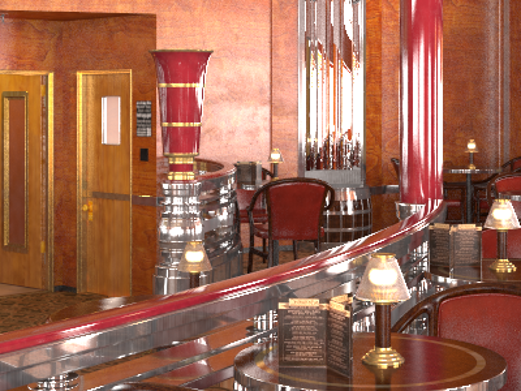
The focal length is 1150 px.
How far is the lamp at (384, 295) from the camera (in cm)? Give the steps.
Edge pixels: (386, 253), (375, 368)
Physical size ≈ 26.9 cm
Apparent size = √((386 - 375)² + (368 - 253)²) = 116 px
Distance from the camera = focal length · physical size / apparent size = 1150 · 26.9 / 116 = 266.7 cm
